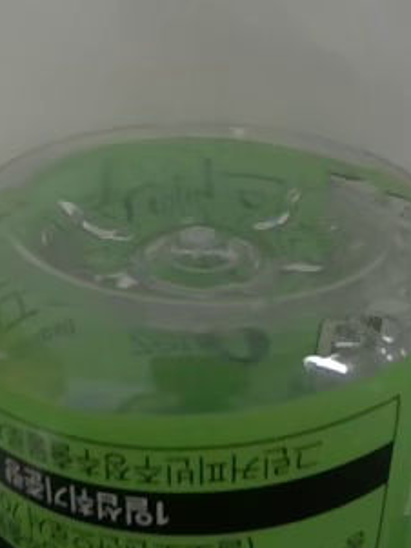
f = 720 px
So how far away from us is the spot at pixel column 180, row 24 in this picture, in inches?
It's 4.4 inches away.

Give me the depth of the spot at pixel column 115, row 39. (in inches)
Roughly 4.5 inches from the viewpoint.

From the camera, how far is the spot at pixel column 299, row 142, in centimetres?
Depth: 11.9 centimetres.

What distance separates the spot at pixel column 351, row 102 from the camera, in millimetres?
Roughly 116 millimetres.

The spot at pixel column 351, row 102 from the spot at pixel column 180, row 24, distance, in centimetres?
I'd say 3.1 centimetres.

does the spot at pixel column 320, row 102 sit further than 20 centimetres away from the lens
Nope

